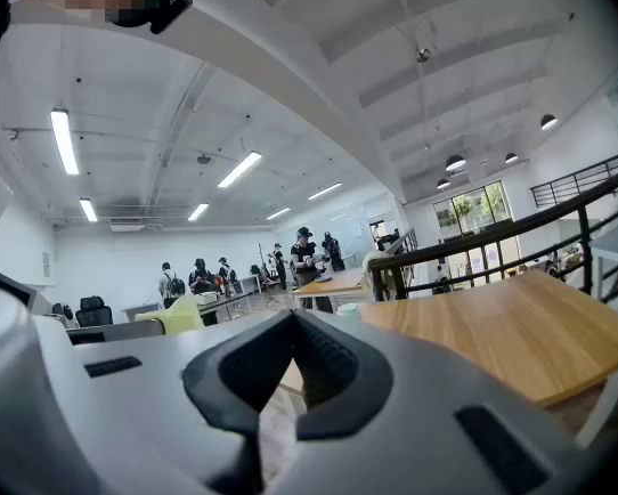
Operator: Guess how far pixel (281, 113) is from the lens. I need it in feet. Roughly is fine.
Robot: about 8 feet
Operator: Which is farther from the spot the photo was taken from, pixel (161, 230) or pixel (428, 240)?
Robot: pixel (428, 240)
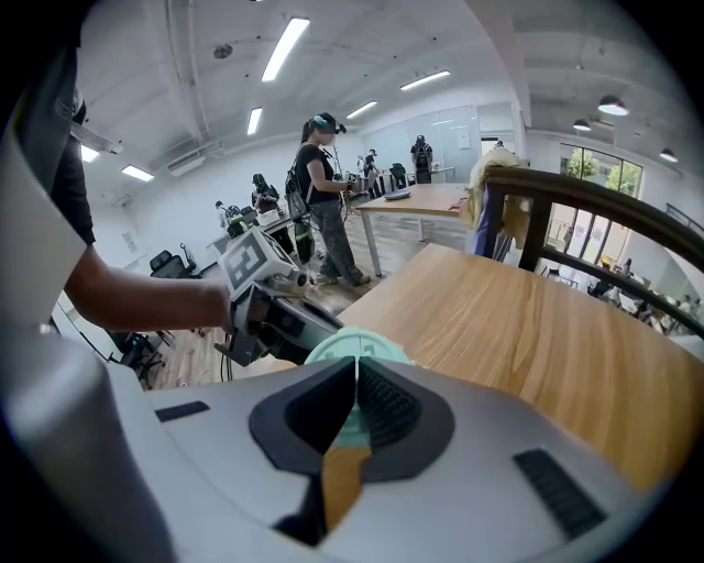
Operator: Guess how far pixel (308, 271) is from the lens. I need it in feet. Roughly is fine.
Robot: about 7 feet
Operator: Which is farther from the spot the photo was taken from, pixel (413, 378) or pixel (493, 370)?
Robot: pixel (493, 370)
